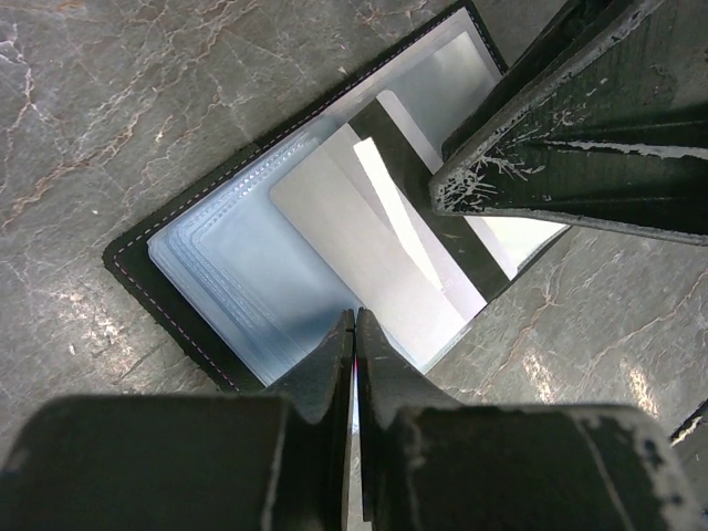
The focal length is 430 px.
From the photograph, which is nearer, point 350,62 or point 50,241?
point 50,241

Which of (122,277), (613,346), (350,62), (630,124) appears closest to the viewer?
(630,124)

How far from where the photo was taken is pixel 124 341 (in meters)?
0.134

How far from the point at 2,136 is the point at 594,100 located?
0.157 meters

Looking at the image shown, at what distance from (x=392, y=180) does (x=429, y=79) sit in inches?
1.77

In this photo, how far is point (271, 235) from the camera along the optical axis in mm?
141

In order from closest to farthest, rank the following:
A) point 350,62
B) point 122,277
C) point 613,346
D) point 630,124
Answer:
point 630,124, point 122,277, point 350,62, point 613,346

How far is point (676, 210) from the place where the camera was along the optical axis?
0.112m

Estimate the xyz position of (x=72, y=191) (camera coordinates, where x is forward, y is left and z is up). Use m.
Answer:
(0.125, 0.084, 0.022)

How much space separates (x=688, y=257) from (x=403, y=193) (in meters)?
0.179

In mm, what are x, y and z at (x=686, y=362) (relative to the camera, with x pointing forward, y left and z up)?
(237, -180, -53)

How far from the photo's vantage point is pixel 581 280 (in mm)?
202

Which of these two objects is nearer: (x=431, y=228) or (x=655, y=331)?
(x=431, y=228)

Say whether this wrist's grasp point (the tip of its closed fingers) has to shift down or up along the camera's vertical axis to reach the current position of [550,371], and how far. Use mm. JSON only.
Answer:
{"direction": "down", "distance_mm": 29}

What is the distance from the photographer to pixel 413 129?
0.518ft

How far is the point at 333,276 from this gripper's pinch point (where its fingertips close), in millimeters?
18

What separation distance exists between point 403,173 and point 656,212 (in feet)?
0.255

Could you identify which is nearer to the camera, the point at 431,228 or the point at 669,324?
the point at 431,228

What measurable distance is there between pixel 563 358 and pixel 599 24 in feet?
0.488

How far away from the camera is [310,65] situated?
14.7cm

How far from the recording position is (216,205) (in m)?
0.135

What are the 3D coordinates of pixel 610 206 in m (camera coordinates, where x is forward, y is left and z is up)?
(0.121, -0.070, 0.017)

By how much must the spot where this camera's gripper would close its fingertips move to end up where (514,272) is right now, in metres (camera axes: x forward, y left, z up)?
(0.023, -0.063, 0.017)

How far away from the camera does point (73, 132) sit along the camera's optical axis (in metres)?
0.124

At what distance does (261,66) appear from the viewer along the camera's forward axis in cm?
14.1

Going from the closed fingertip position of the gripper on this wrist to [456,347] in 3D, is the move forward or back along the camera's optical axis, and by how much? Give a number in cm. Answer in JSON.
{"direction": "forward", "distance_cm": 3.0}

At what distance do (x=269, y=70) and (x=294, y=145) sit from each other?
26 millimetres
